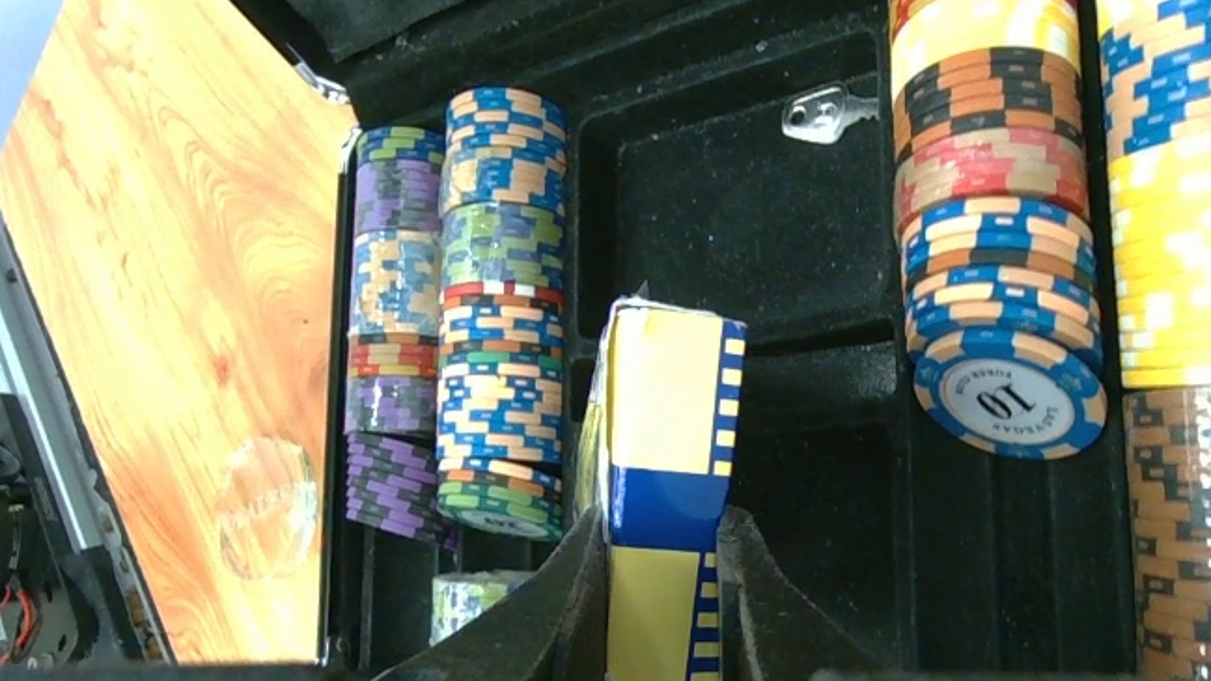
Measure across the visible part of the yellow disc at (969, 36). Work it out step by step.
Physical size ≈ 3.7 cm
Opposite edges: (892, 49), (1077, 20)
Size in pixels = √((1077 − 892)² + (49 − 20)²) = 187 px
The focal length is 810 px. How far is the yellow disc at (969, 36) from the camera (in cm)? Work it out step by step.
Distance from the camera = focal length × physical size / size in pixels = 810 × 3.7 / 187 = 16.0 cm
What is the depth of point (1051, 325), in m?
0.153
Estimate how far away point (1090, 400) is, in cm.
15.8
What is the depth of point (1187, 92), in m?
0.142
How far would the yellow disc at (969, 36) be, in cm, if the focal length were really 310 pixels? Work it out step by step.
Distance from the camera = focal length × physical size / size in pixels = 310 × 3.7 / 187 = 6.1 cm
